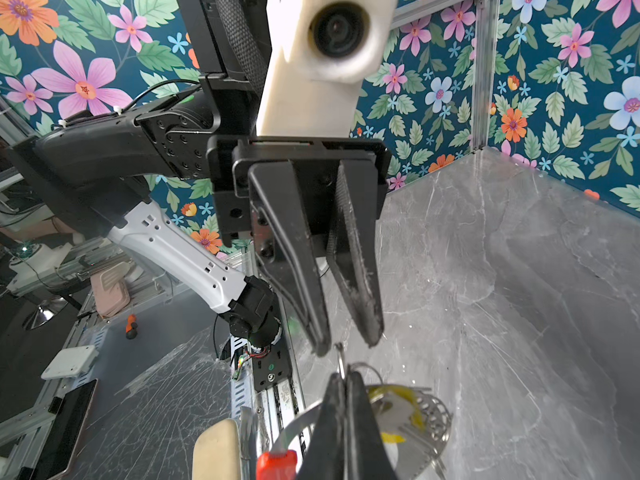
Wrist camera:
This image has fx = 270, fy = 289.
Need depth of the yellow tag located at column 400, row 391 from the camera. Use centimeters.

14.3

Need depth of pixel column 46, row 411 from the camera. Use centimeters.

62.5

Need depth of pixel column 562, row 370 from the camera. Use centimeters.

36.7

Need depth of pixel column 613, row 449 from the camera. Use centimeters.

30.1

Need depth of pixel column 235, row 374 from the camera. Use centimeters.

53.9

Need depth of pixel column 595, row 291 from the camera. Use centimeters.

41.8

